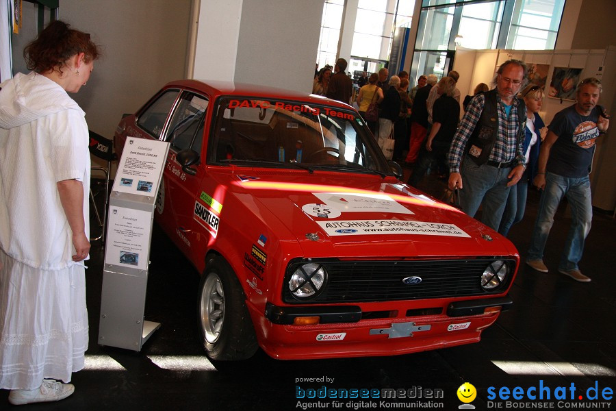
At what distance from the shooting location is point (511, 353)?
3930 mm

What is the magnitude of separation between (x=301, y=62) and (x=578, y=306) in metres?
4.95

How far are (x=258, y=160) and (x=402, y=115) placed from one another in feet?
28.3

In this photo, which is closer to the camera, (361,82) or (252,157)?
(252,157)

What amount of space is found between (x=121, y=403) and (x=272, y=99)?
234cm

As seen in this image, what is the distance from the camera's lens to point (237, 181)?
3383 mm

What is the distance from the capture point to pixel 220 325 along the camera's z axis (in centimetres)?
317

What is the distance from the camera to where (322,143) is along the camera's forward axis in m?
4.12

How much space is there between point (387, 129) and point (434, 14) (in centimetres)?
890

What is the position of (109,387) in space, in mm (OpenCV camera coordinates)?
(-1029, 944, 2867)

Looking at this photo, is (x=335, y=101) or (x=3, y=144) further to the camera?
(x=335, y=101)

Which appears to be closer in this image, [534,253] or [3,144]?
[3,144]

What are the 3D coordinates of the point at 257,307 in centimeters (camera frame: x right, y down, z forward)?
(-26, 51, 280)

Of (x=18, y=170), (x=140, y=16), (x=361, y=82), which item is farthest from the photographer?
(x=361, y=82)

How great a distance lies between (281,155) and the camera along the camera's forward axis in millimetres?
3926

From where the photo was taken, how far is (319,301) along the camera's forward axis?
280 centimetres

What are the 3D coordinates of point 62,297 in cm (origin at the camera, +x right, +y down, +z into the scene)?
(-110, 41, 247)

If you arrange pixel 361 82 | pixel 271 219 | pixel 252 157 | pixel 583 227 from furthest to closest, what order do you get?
1. pixel 361 82
2. pixel 583 227
3. pixel 252 157
4. pixel 271 219

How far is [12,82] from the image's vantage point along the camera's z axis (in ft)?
7.82

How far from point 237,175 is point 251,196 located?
1.28 ft

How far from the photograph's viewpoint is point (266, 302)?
8.89ft

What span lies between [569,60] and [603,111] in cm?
599

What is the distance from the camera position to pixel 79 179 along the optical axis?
2359 millimetres
